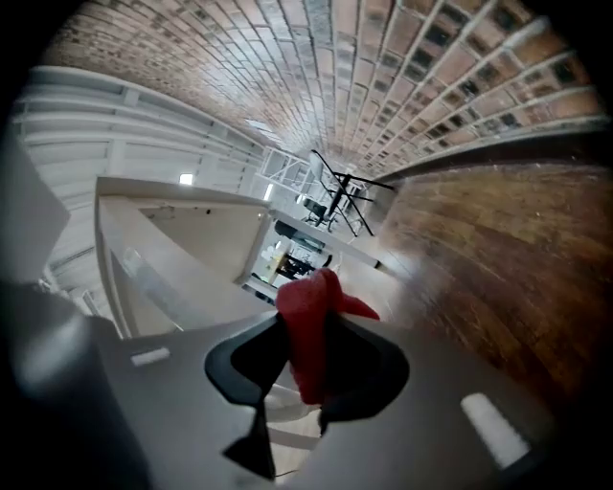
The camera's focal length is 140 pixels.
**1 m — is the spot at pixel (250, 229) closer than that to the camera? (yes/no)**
Yes.

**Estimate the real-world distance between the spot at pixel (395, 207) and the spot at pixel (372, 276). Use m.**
About 0.521 m.

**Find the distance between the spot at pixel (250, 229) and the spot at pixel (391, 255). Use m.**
About 0.791 m.

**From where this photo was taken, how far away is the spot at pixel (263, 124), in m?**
About 1.250 m.

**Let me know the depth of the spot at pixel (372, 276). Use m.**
About 0.841 m.

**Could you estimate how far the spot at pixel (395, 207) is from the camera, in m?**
About 0.940 m.

